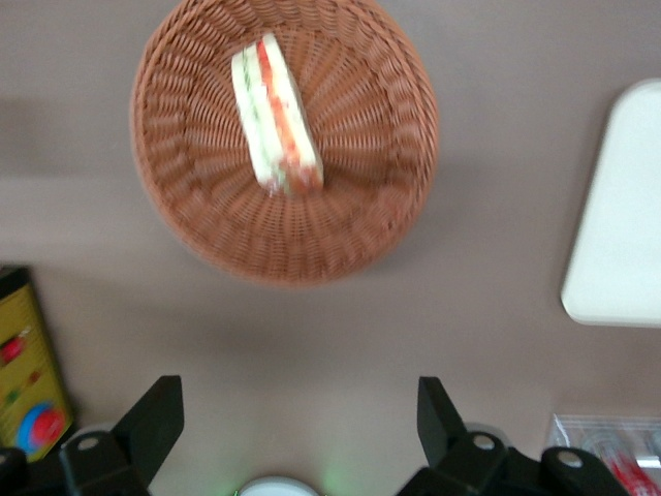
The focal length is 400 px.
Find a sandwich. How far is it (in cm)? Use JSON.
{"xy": [278, 114], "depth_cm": 33.6}
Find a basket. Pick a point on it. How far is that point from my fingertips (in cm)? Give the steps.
Where the fingertips would meet: pixel (303, 381), depth ≈ 16.3 cm
Basket: pixel (352, 208), depth ≈ 44.8 cm
Ahead = object depth - fingertip depth = 44.8 - 16.3 = 28.5 cm
Right of the fingertips ≈ 3.4 cm
Down from the fingertips ≈ -10.3 cm
Distance = √(ahead² + right² + down²) = √(28.5² + 3.4² + (-10.3)²) = 30.5 cm
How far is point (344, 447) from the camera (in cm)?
59.8
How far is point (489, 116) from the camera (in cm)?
41.4
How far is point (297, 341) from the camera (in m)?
0.531
